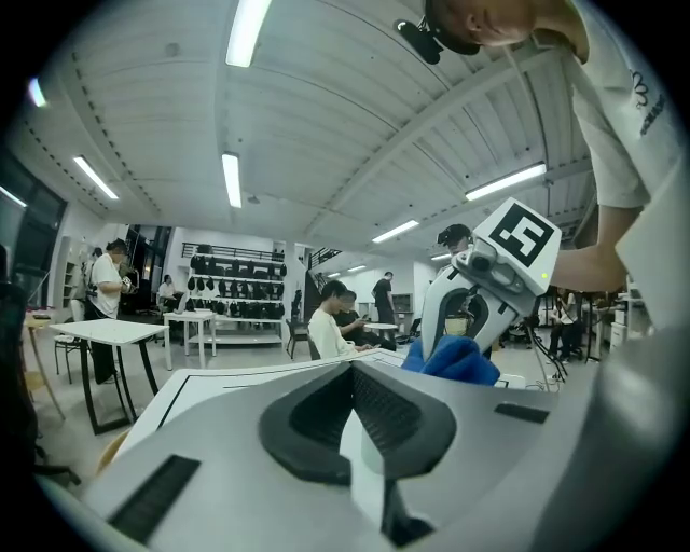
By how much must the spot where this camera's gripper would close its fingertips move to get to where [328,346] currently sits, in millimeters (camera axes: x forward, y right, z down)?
(966, -136, 410)

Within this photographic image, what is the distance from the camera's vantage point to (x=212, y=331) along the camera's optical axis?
2.29 meters

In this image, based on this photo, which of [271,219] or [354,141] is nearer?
[354,141]

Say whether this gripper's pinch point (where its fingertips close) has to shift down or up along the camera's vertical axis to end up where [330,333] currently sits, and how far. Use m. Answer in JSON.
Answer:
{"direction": "down", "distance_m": 0.327}

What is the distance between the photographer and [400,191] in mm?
2438

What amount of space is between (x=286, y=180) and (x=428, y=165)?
2102 millimetres

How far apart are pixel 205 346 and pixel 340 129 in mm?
4104

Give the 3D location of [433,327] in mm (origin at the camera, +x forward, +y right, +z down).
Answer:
(155, 91, 49)

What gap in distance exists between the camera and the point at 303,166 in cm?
194.8

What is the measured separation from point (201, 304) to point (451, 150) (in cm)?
468.3

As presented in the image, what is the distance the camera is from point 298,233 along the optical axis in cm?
405.7

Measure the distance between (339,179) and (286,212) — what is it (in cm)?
146.3

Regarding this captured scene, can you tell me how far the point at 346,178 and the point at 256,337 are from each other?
3544mm

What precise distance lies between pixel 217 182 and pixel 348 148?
210.0 cm

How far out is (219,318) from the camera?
2551 millimetres

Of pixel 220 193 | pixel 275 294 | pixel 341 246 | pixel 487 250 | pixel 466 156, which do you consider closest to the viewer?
pixel 487 250

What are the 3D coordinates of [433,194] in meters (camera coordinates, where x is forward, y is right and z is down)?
(2.418, 1.507, -1.484)

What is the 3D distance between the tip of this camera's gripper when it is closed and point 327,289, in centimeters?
118.5

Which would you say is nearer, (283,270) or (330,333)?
(330,333)

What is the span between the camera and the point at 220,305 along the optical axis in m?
2.68

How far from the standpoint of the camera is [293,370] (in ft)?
1.64

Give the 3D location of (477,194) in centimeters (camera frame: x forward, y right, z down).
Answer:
(176.7, 183.9, -121.2)

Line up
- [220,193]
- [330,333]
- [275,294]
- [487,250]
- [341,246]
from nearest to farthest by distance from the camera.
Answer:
[487,250], [330,333], [220,193], [275,294], [341,246]

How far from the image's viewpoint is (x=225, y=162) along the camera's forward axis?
130.9 centimetres

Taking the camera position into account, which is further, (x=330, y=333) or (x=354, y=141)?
(x=354, y=141)

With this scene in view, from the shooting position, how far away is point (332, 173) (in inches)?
82.96

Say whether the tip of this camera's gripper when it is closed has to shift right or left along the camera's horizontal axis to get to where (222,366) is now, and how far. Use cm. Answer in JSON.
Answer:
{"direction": "left", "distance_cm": 188.2}
